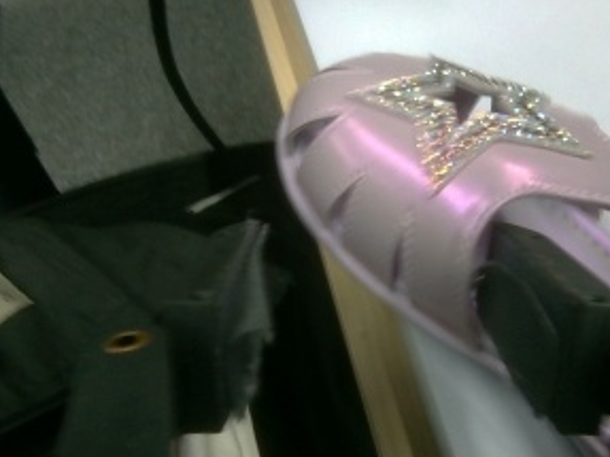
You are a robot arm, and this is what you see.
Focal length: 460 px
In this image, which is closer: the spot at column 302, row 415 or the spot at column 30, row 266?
the spot at column 302, row 415
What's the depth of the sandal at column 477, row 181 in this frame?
approx. 9.4 cm
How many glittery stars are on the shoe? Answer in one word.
One
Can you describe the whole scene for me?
A shiny pinkish-purple sandal with a glittery star on top is held by a dark gripper over a white surface with a wooden edge. To the left is a dark fabric item with a brass-colored eyelet, and a speckled grey surface with a black cable lies beyond it.
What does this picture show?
It shows a metallic pinkish-purple sandal with a sparkly star in a dark gripper, next to some dark fabric and a wooden edge.
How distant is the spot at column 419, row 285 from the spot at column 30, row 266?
approx. 23.3 cm
